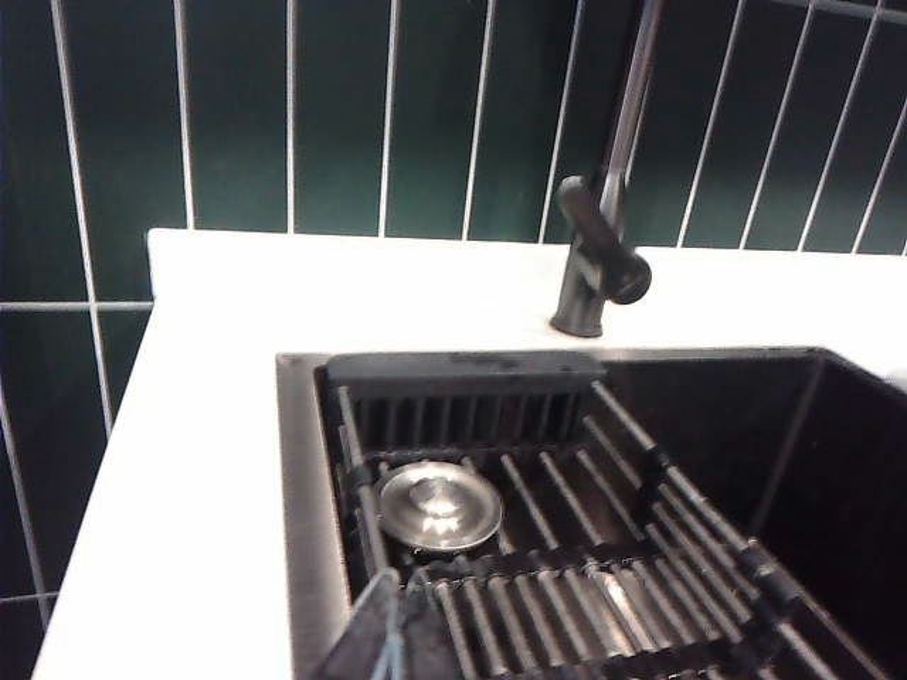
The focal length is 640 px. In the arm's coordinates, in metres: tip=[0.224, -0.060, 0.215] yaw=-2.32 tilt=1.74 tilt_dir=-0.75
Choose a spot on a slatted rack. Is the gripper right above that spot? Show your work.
Slatted rack: at (566, 554)
Where the gripper would land: below the picture
Offset right in the picture: about 0.085 m
Offset up in the picture: about 0.259 m
Picture right, in the arm's axes = (cos(yaw), sin(yaw)) = (cos(-2.32), sin(-2.32)) = (-0.681, -0.732)
Picture up, in the arm's axes = (-sin(yaw), cos(yaw)) = (0.732, -0.681)
Move = offset right * picture right + offset up * picture up = 0.085 * (-0.681, -0.732) + 0.259 * (0.732, -0.681) = (0.132, -0.239) m
Target = tip + move = (0.224, -0.060) + (0.132, -0.239) = (0.356, -0.299) m
Distance to move = sqrt(0.132^2 + (-0.239)^2) = 0.273 m
Lined up (within 0.02 m)? 0.273 >= 0.02, so no
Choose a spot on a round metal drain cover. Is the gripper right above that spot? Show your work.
Round metal drain cover: at (441, 502)
Where the gripper would land: below the picture
Offset right in the picture: about 0.006 m
Offset up in the picture: about 0.276 m
Picture right, in the arm's axes = (cos(yaw), sin(yaw)) = (cos(-2.32), sin(-2.32)) = (-0.681, -0.732)
Picture up, in the arm's axes = (-sin(yaw), cos(yaw)) = (0.732, -0.681)
Move = offset right * picture right + offset up * picture up = 0.006 * (-0.681, -0.732) + 0.276 * (0.732, -0.681) = (0.198, -0.192) m
Target = tip + move = (0.224, -0.060) + (0.198, -0.192) = (0.422, -0.252) m
Distance to move = sqrt(0.198^2 + (-0.192)^2) = 0.276 m
Lined up (within 0.02 m)? 0.276 >= 0.02, so no
